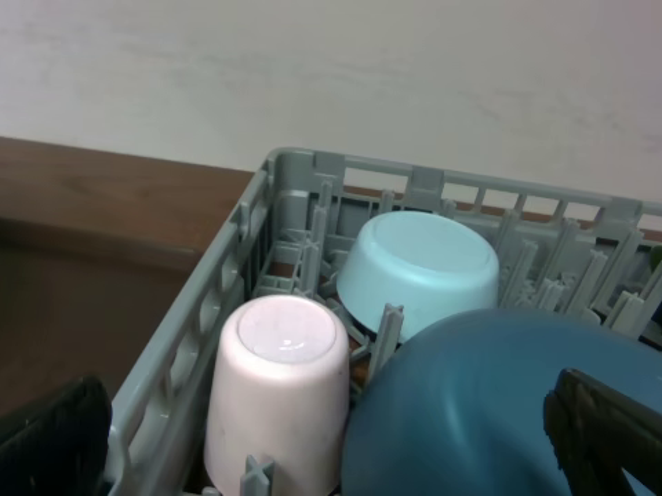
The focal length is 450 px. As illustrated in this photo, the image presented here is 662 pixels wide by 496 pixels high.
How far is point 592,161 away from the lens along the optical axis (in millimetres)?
587

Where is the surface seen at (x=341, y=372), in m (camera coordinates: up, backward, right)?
(-0.054, -0.195, 0.004)

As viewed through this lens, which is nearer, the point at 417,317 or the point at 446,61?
the point at 417,317

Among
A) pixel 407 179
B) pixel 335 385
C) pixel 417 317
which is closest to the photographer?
pixel 335 385

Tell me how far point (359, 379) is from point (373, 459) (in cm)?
12.8

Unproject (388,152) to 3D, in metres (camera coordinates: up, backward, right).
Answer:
(0.127, -0.596, 0.076)

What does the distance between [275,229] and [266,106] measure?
0.222 meters

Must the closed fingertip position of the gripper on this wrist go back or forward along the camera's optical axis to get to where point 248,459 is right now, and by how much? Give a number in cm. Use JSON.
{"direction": "forward", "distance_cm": 9.2}

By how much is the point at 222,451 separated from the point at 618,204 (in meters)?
0.406

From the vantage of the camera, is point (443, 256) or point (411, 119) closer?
point (443, 256)

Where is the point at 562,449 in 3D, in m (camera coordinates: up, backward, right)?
(-0.041, -0.091, 0.047)

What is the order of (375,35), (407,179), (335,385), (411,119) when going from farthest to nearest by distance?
(411,119)
(375,35)
(407,179)
(335,385)

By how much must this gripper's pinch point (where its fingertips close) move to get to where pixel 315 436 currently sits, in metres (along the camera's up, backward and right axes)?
(-0.047, -0.098, -0.005)

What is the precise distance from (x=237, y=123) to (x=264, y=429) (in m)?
0.479

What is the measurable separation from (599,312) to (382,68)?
1.176 feet

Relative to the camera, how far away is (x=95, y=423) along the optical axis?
0.290ft

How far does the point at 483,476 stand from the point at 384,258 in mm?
156

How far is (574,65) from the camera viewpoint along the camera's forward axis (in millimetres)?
533

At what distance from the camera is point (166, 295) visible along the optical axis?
1.206 feet

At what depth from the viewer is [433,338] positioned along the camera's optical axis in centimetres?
20.9

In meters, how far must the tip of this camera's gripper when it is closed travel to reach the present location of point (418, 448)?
0.089

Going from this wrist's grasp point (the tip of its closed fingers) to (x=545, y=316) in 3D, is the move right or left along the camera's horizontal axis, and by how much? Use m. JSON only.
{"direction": "right", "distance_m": 0.108}

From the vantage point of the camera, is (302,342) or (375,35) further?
(375,35)

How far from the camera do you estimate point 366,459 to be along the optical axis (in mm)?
179

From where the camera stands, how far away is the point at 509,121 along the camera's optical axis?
1.863ft

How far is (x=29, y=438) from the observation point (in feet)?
0.229

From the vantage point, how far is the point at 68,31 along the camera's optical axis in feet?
1.787
